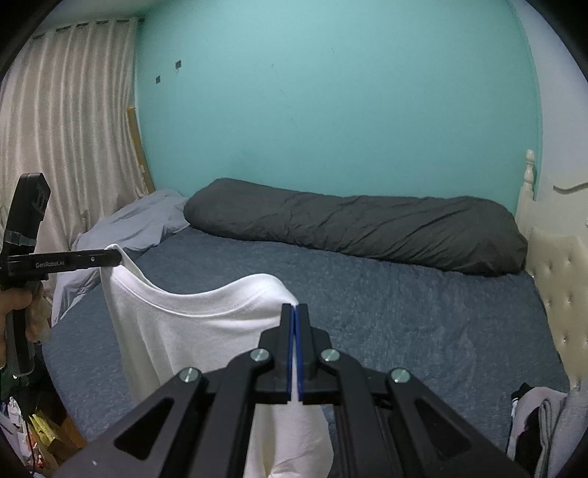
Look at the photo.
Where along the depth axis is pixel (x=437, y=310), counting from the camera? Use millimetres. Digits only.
634
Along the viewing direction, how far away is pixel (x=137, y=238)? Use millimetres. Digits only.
1118
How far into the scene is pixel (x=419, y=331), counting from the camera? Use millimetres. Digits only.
582
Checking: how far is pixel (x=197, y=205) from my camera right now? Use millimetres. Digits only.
1238
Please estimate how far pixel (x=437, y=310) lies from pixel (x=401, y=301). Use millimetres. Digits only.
136
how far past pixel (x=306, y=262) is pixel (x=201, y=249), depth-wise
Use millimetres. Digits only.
174
